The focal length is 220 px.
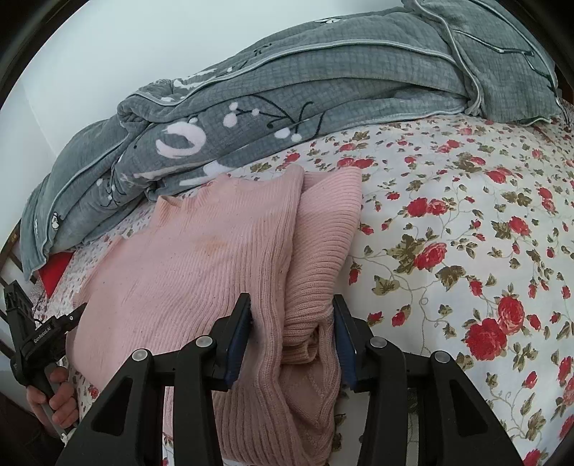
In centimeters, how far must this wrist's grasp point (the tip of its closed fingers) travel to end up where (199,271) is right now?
7.5

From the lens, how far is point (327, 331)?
0.328 ft

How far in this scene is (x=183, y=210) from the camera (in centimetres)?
27.6

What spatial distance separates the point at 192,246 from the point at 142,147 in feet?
0.88

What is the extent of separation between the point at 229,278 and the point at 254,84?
0.866 ft

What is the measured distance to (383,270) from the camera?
4.78 inches

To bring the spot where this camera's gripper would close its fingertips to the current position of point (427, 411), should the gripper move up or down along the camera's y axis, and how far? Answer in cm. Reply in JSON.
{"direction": "down", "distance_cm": 1.9}

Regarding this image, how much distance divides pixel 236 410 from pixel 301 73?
33.2cm

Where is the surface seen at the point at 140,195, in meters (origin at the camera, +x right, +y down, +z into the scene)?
(-0.364, -0.117, 0.435)

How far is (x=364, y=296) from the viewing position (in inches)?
4.53

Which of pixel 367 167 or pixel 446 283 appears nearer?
pixel 446 283

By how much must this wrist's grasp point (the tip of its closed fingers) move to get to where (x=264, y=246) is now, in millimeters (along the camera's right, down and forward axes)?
(-18, -35, 7)

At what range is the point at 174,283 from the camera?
0.507 ft

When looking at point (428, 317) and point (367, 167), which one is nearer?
point (428, 317)

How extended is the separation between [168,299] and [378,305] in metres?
0.14

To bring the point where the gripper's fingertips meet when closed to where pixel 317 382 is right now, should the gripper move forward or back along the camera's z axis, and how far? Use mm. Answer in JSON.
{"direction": "back", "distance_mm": 42}

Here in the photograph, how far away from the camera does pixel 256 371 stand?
0.09 metres

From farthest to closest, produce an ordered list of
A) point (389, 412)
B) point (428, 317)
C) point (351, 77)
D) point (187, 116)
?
point (187, 116) → point (351, 77) → point (428, 317) → point (389, 412)

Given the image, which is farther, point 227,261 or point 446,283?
point 227,261

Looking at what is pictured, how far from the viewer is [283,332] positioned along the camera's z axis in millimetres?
99

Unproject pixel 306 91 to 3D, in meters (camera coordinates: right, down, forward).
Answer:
(0.020, -0.203, 0.242)

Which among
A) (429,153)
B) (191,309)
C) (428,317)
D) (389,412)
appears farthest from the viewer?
(429,153)

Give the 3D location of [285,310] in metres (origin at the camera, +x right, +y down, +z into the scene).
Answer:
(-0.003, 0.033, 0.106)

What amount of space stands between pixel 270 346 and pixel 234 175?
0.870ft

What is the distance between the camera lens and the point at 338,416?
7.5cm

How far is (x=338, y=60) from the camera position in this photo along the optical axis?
20.2 cm

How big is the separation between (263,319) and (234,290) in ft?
0.10
